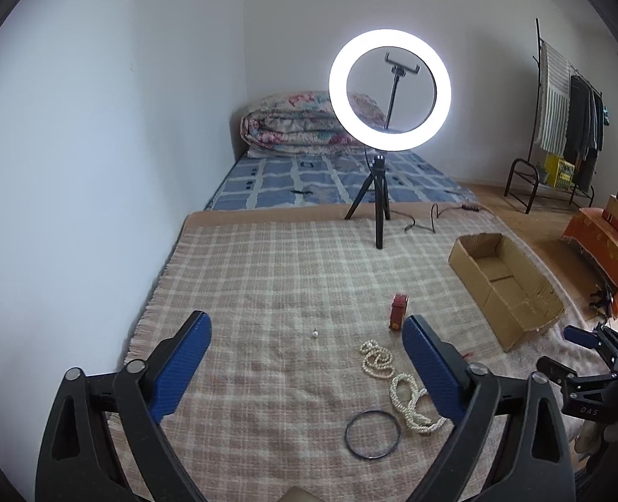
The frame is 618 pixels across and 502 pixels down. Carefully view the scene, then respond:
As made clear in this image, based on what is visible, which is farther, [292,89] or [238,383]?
[292,89]

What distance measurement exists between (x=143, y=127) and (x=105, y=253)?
0.267 m

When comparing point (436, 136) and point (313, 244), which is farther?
point (436, 136)

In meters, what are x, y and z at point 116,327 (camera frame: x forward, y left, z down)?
(0.312, 0.318, 0.130)

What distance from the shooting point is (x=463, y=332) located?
34.9 cm

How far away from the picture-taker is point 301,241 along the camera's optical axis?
1.863 feet

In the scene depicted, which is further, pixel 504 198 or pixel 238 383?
pixel 504 198

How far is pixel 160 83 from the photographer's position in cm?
40.4

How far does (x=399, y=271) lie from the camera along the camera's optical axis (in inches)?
18.92

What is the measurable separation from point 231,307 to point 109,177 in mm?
308

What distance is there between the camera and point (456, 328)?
357 mm

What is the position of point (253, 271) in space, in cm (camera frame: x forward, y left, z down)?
(48.4, 10.9, 4.1)

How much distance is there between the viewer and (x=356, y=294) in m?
0.435

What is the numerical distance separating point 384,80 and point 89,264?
181.6 cm

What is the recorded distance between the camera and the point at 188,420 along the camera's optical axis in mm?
245

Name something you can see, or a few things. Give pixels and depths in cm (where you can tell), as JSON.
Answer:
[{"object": "plaid blanket", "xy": [263, 282], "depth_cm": 45.9}, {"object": "tripod", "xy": [379, 168], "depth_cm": 51.6}, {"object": "pearl necklace", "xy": [376, 359]}, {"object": "clothes rack", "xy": [567, 111]}, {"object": "dark bangle", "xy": [372, 434]}, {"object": "small pearl", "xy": [315, 334], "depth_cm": 36.5}]

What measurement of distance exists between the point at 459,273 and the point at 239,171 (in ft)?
3.125

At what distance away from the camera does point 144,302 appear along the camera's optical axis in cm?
41.0
